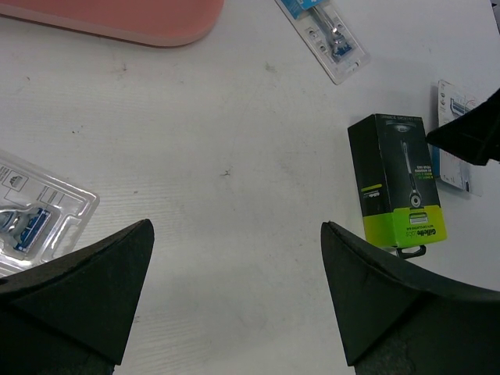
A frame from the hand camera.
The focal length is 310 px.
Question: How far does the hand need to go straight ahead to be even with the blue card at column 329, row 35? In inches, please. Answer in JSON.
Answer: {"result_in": 16.5}

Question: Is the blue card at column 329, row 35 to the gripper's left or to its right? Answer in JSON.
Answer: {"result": "right"}

